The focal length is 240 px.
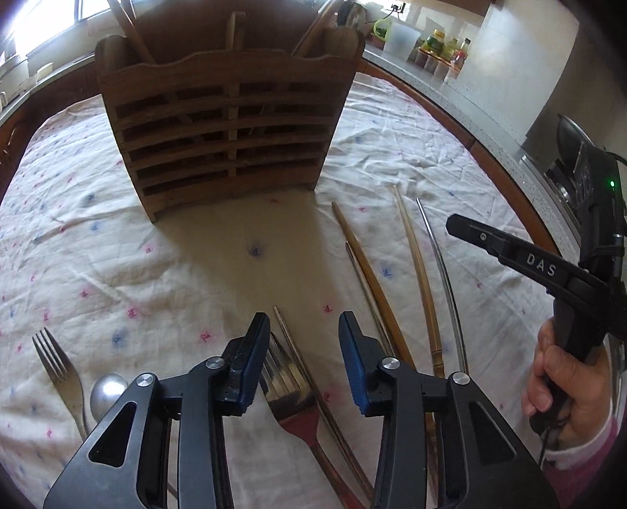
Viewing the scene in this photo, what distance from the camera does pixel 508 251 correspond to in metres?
0.11

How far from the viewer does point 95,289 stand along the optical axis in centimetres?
12.0

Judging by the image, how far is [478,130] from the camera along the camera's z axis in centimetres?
35.2

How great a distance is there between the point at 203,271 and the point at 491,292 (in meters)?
0.26

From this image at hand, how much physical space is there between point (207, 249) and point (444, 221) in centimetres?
22.7

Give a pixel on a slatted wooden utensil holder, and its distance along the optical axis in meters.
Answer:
[227,129], 0.125 meters

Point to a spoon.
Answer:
(107,394)

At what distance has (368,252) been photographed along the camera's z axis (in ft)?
0.59

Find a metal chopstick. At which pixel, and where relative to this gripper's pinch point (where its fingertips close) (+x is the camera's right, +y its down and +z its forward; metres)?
(294, 349), offset (-0.004, 0.019, 0.002)

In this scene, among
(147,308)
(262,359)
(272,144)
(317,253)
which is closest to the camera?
(262,359)

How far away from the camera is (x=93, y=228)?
0.14 metres

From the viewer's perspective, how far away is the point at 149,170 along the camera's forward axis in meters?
0.12

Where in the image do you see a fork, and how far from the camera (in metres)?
(288, 385), 0.119 metres

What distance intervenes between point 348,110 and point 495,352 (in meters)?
0.36

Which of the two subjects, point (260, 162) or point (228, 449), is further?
point (260, 162)

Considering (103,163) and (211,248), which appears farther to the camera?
(103,163)

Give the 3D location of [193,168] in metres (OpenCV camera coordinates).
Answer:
(-0.070, -0.057, 0.138)

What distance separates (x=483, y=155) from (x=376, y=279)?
0.45 meters

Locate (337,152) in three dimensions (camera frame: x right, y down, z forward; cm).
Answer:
(3.9, -11.3, 24.2)

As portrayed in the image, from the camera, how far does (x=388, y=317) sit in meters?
0.15

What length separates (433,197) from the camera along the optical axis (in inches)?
9.40
